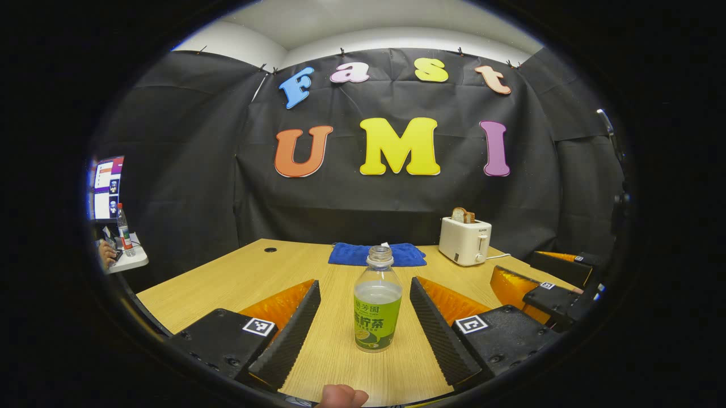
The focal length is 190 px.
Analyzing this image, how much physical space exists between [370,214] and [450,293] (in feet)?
2.078

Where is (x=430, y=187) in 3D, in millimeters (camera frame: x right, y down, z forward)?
(282, -91, 711)

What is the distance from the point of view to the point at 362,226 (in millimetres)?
750

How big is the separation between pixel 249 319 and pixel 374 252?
0.135m

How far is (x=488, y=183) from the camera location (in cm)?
67.1

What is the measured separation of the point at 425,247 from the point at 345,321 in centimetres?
54.3

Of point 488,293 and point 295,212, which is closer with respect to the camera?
point 488,293

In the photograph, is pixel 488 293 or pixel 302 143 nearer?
pixel 488 293

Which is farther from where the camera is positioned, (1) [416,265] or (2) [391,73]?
(2) [391,73]

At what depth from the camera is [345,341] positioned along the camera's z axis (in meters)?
0.216

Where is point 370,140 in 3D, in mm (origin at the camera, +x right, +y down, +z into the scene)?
(34, -323, 728)

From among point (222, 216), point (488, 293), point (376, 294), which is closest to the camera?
point (376, 294)

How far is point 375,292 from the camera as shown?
0.164m

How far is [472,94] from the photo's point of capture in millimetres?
627

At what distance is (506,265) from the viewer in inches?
17.68

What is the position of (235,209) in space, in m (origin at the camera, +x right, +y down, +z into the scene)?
(-0.658, 0.020, 0.757)

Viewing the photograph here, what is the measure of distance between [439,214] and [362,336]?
2.142ft

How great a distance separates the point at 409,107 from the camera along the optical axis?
710 mm

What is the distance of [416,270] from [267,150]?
35.77 inches

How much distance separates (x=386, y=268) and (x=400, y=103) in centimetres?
84.1

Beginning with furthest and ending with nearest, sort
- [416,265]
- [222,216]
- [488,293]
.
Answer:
[222,216] > [416,265] > [488,293]

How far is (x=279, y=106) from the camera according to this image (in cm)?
81.1

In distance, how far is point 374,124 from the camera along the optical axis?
0.723 meters
